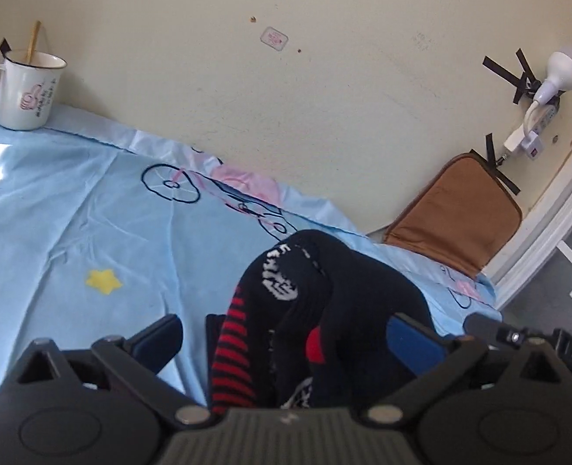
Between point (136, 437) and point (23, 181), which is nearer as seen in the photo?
point (136, 437)

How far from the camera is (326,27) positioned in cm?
38.1

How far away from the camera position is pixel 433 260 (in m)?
0.637

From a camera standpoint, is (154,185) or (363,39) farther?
(363,39)

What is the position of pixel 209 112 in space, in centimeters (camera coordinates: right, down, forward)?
(-10.6, -16.8, 42.8)

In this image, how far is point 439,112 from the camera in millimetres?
485

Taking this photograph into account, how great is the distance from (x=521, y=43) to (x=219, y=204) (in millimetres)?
610

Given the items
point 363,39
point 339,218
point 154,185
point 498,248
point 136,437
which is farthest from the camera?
point 498,248

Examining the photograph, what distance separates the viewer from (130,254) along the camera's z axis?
24.6cm

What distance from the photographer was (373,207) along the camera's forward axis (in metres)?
0.580

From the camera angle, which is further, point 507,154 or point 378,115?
point 507,154

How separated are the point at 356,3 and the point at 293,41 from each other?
10.7cm

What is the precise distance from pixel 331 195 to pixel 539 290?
0.587 m

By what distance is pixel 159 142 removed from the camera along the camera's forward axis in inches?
16.46

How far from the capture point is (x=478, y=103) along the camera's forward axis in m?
0.482

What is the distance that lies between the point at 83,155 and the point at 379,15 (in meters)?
0.427

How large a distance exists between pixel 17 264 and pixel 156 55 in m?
0.320

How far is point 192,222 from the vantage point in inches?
13.16

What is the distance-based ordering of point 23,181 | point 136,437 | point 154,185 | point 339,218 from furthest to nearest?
point 339,218 → point 154,185 → point 23,181 → point 136,437

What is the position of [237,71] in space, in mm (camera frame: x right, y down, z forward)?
(-65, -217, 401)

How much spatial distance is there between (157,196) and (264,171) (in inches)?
8.02

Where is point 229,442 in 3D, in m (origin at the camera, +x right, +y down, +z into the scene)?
(-0.010, 0.037, 0.049)

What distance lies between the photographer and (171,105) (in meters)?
0.410
